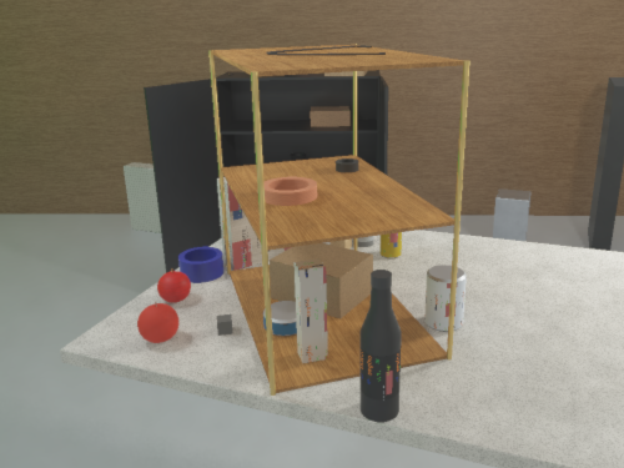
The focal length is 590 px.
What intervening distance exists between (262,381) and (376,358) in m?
0.237

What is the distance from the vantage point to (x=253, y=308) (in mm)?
1217

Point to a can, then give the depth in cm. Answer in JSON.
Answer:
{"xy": [442, 296], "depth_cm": 109.3}

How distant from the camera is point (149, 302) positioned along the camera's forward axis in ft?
4.168

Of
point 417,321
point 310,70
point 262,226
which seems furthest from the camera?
point 417,321

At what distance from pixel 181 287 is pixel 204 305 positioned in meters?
0.061

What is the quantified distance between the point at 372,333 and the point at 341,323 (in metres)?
0.311

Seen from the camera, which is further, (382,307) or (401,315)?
(401,315)

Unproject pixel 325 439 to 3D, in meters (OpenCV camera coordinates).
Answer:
(0.046, 0.708, 2.040)

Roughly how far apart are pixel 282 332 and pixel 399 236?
0.459 metres

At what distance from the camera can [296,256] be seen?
1.237 m

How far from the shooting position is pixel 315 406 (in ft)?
3.047

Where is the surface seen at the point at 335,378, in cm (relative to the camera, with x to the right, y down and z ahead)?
(3.9, 24.1, 98.5)

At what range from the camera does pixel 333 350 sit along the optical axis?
1.064 m

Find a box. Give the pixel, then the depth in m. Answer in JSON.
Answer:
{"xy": [311, 310], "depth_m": 0.994}

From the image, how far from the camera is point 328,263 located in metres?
1.196

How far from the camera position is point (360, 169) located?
1.261m

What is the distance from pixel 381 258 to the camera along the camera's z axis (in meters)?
1.449

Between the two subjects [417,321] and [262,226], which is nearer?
[262,226]
